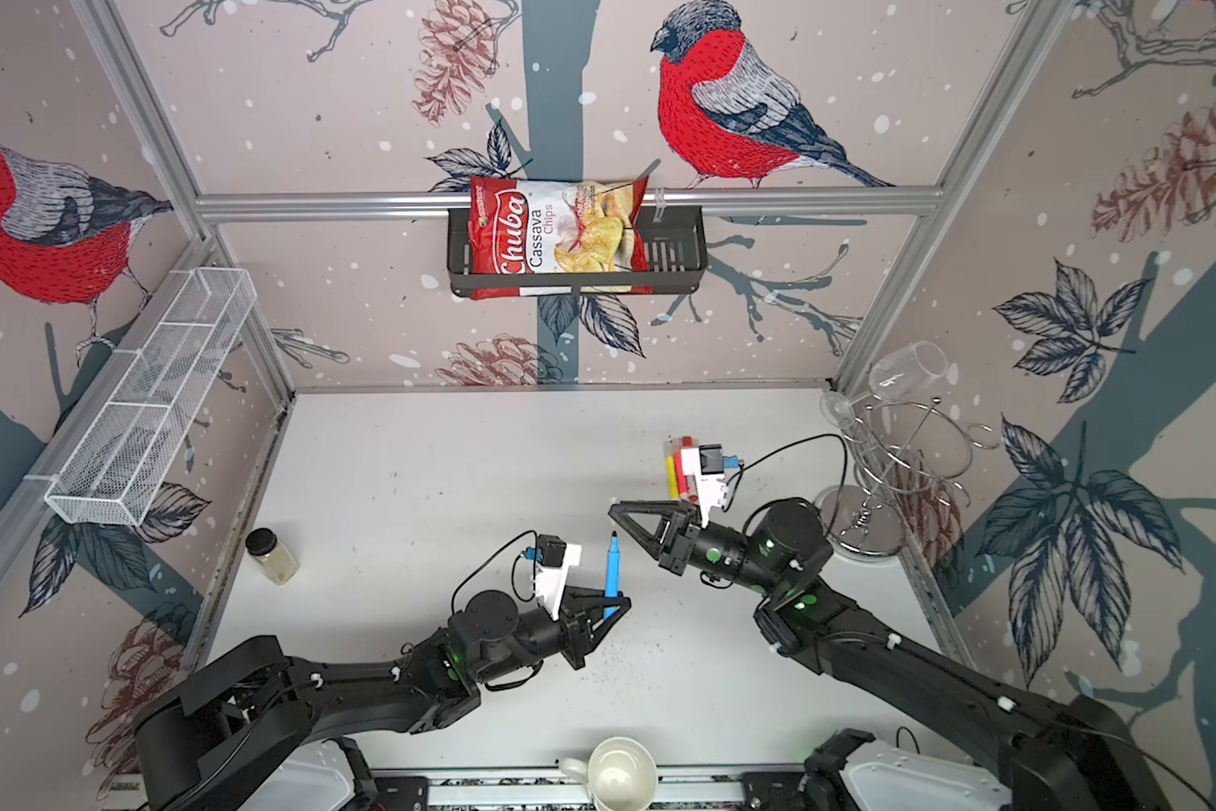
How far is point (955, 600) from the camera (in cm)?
95.7
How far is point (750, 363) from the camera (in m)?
1.238
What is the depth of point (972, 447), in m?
0.834
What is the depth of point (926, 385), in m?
0.836
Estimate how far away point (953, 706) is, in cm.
47.7
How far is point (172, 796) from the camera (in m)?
0.418
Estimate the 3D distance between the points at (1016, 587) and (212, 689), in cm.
99.3
